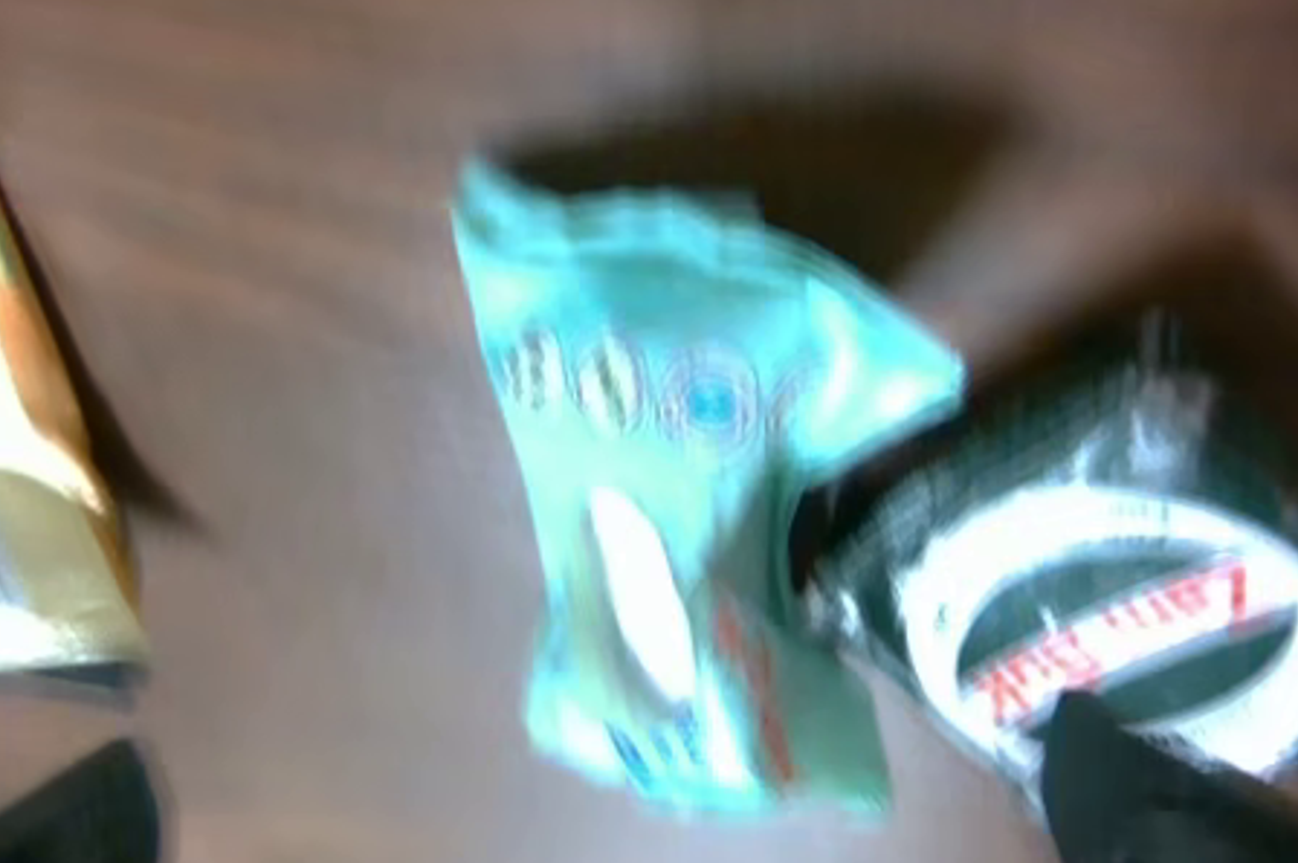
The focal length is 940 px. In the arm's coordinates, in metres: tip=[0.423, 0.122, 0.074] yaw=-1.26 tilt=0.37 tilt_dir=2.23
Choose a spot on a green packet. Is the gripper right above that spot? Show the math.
Green packet: pixel (705, 363)
Going straight down, the gripper lands at: (689, 523)
Error right in the picture: about 0.000 m
Error up in the picture: about 0.023 m
Picture right, in the arm's axes = (cos(yaw), sin(yaw)) = (cos(-1.26), sin(-1.26)) = (0.306, -0.952)
Picture up, in the arm's axes = (-sin(yaw), cos(yaw)) = (0.952, 0.306)
Move = error right * picture right + error up * picture up = 0.000 * (0.306, -0.952) + 0.023 * (0.952, 0.306) = (0.022, 0.007) m
Target = tip + move = (0.423, 0.122) + (0.022, 0.007) = (0.445, 0.129) m
Length of the move = sqrt(0.022^2 + 0.007^2) = 0.023 m
Lined up (within 0.02 m)? 0.023 >= 0.02, so no
